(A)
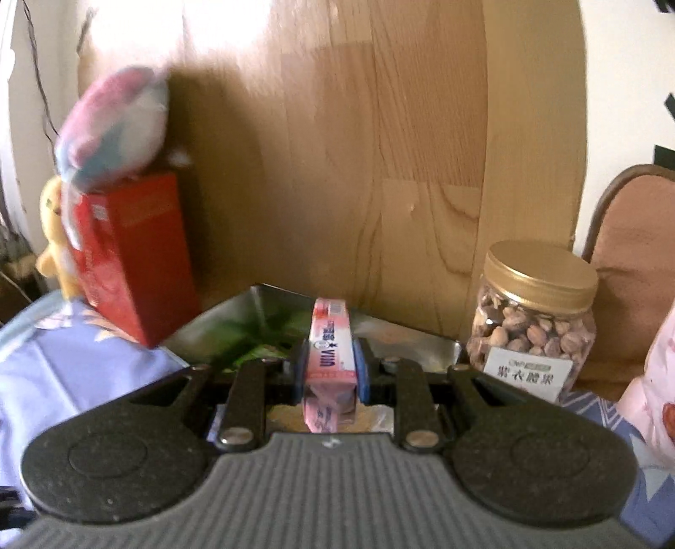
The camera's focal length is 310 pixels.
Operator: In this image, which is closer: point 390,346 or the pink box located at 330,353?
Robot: the pink box located at 330,353
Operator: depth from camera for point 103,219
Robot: 26.7 cm
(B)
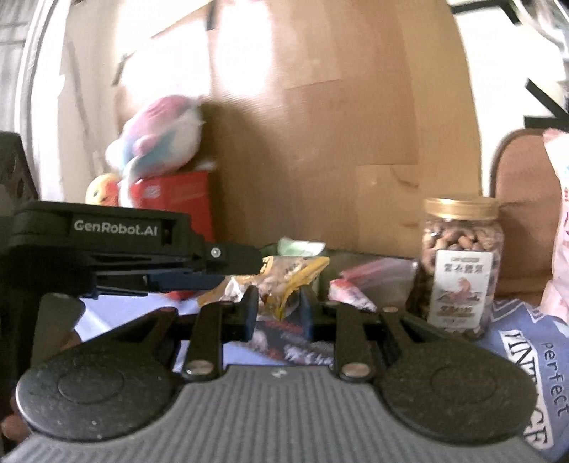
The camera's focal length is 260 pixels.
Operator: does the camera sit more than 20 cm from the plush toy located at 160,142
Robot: yes
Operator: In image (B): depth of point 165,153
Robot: 36.1 cm
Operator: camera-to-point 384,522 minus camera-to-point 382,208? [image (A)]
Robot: -23.6 cm
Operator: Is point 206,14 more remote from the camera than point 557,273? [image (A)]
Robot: yes
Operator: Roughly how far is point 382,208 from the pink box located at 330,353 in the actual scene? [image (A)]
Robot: 18.4 cm
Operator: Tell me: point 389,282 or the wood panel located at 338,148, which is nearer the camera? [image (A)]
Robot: the wood panel located at 338,148
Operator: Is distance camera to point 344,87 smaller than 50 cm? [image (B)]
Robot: yes
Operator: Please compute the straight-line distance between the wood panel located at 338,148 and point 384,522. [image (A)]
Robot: 26.9 cm
